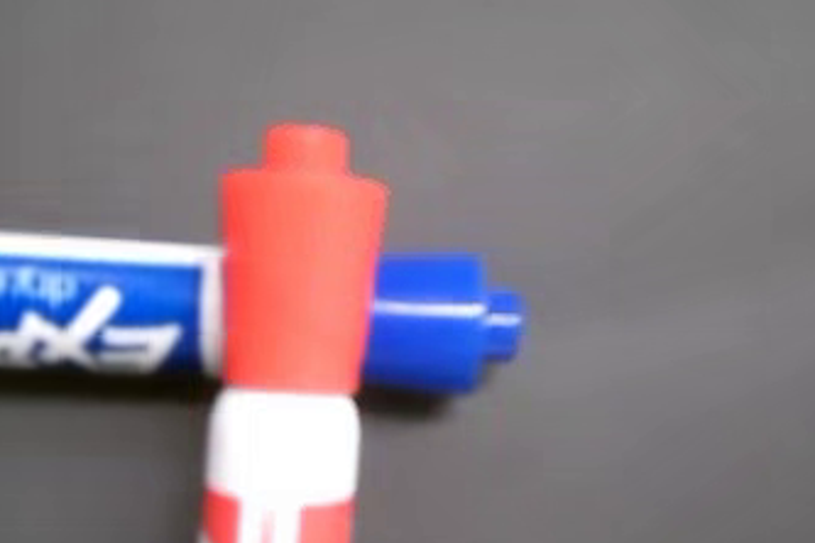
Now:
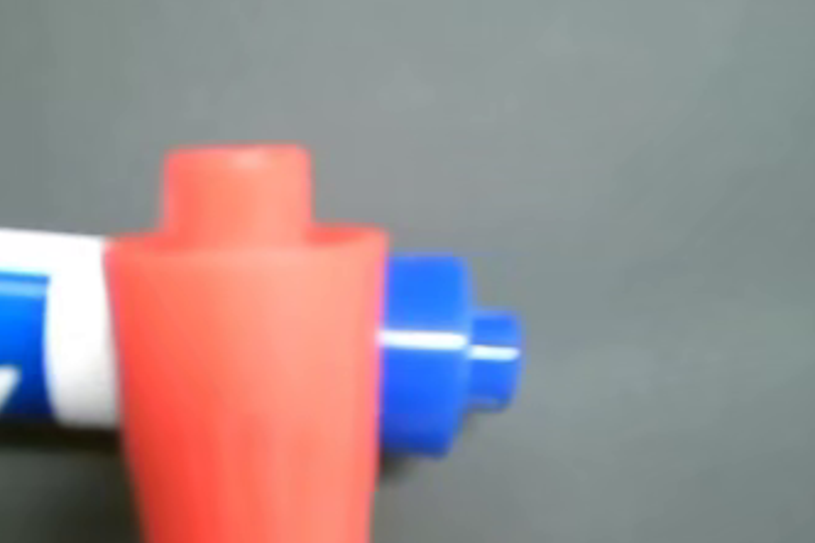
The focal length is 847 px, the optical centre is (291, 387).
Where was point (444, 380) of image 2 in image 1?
[467, 336]
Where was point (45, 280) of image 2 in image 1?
[199, 268]
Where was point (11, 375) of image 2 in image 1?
[175, 331]
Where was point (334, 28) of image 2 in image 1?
[389, 103]
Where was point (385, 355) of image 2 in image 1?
[429, 316]
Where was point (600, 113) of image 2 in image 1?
[582, 159]
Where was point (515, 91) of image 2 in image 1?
[520, 145]
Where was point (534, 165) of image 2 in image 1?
[535, 196]
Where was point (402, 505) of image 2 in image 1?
[443, 444]
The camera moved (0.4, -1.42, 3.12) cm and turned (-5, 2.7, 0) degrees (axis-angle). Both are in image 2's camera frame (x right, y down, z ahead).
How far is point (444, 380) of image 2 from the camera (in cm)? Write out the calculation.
In image 1: (467, 336)
Lens distortion: small
Corrected for the turn = (467, 336) rotated by (5, -2.7, 0) degrees = (427, 262)
Disparity in y = 262 - 380 = -118 px
Pixels from centre = 262 - 387 = -125 px
Depth = (focal length · move down - pixels from centre · move ahead) / disparity = (847 · (-1.42) - (-125) · 3.12) / (-118) = (-1202.74 - (-390)) / (-118) = -812.74 / (-118) = 6.9 cm
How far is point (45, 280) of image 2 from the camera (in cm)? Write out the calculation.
In image 1: (199, 268)
Lens distortion: small
Corrected for the turn = (199, 268) rotated by (5, -2.7, 0) degrees = (157, 190)
Disparity in x = 157 - 45 = 112 px
Pixels from centre = 157 - 291 = -134 px
Depth = (focal length · move right - pixels from centre · move ahead) / disparity = (847 · 0.4 - (-134) · 3.12) / 112 = (338.8 - (-418.08)) / 112 = 756.88 / 112 = 6.8 cm
